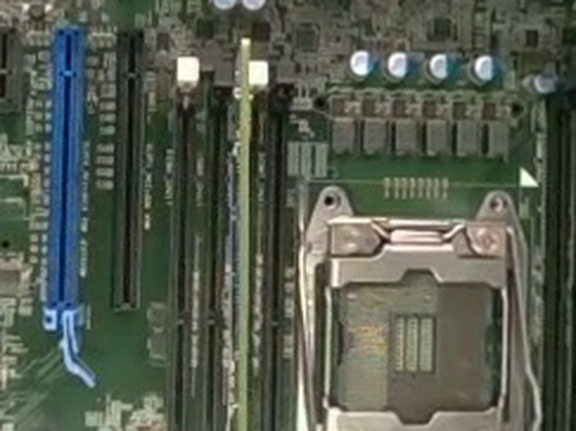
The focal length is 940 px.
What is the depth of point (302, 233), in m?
0.310
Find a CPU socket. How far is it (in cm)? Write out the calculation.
Location: (416, 380)
Edge pixels: (299, 343), (527, 343)
Size in the image = 527 - 299 = 228 px
Physical size: about 7.7 cm
Distance from the camera = focal length * physical size / size in the image = 940 * 7.7 / 228 = 31.7 cm
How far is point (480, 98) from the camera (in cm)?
31.5
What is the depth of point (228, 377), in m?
0.309
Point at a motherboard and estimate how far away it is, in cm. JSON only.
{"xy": [141, 219], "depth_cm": 30.9}
